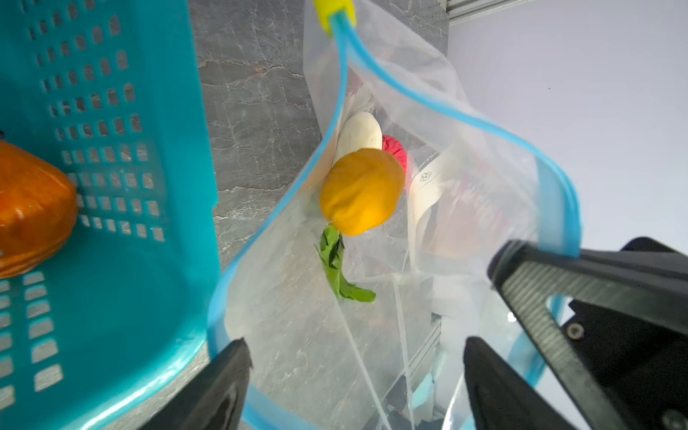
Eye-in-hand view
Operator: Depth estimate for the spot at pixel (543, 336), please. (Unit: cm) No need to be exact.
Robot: I'd estimate 8 centimeters.
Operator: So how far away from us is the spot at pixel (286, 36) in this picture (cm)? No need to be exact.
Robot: 24 centimeters from the camera.
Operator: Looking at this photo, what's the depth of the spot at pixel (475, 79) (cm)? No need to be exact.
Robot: Roughly 56 centimeters.
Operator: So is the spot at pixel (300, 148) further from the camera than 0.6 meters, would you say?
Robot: Nope.
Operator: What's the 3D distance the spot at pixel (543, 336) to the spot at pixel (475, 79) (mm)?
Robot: Roughly 620 millimeters in a straight line.
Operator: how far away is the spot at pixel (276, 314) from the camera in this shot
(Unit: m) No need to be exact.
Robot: I'd estimate 0.27 meters.
